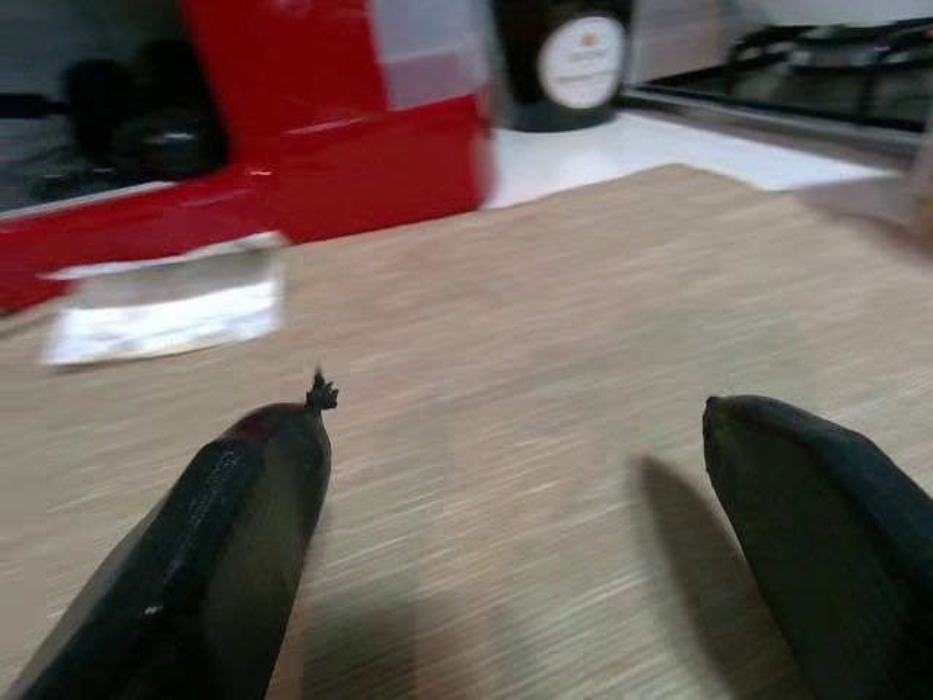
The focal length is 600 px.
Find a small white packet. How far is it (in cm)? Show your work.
Position in the image: (168, 305)
Edge pixels: (54, 324), (284, 281)
Size in the image = √((284 − 54)² + (324 − 281)²) = 234 px
Actual size ≈ 7.9 cm
Distance from the camera = focal length × actual size / size in the image = 600 × 7.9 / 234 = 20.3 cm
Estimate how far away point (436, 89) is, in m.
0.258
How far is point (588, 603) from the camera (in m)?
0.096
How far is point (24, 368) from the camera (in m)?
0.186
